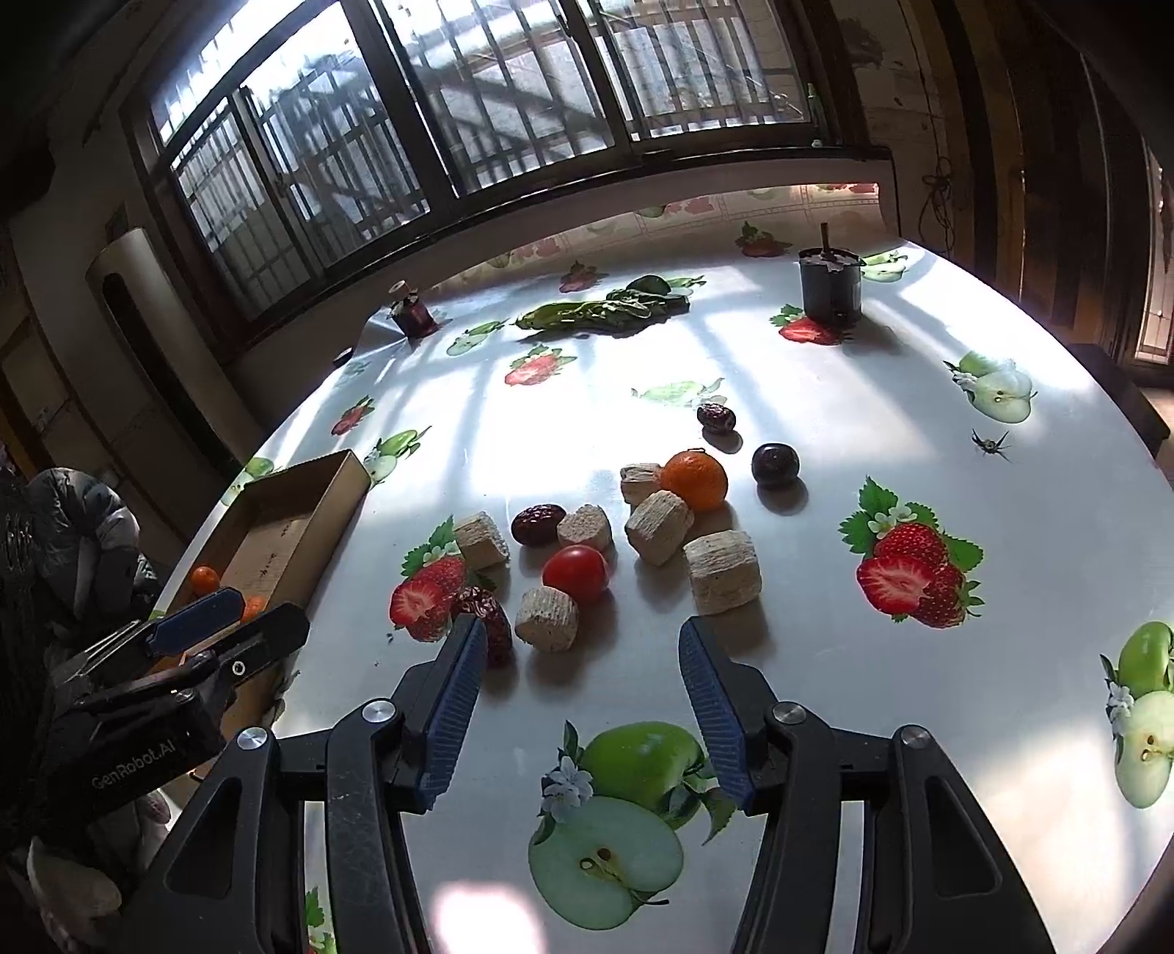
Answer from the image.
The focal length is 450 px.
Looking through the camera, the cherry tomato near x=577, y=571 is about 20.7 centimetres away.
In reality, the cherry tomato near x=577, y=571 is 3.0 centimetres wide.
